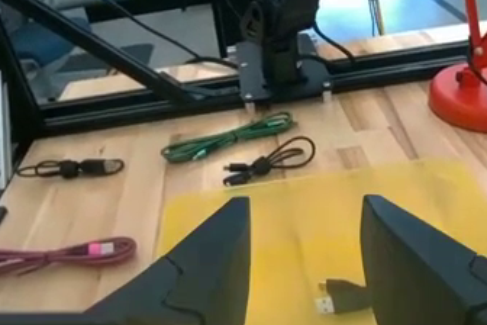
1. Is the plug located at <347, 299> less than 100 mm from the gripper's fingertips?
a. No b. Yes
a. No
